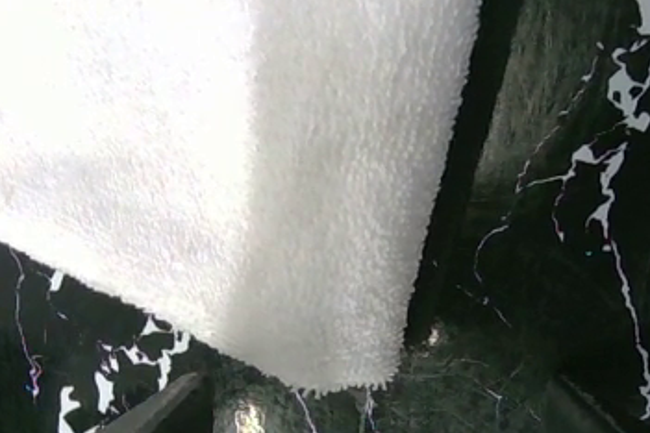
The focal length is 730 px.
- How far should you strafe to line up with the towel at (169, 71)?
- left: 43 mm
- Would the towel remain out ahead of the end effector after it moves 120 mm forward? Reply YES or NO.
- NO
